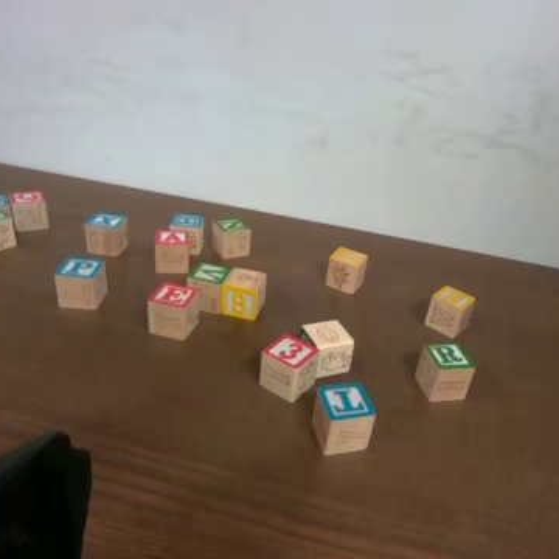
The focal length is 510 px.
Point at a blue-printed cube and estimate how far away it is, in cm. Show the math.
Location: (78, 278)
Edge pixels: (80, 258), (80, 308)
Size in the image = 308 - 258 = 50 px
Physical size ~ 4.1 cm
Distance = focal length * physical size / size in the image = 510 * 4.1 / 50 = 41.8 cm
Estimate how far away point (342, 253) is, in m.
0.49
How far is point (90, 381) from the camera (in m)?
0.34
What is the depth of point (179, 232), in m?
0.48
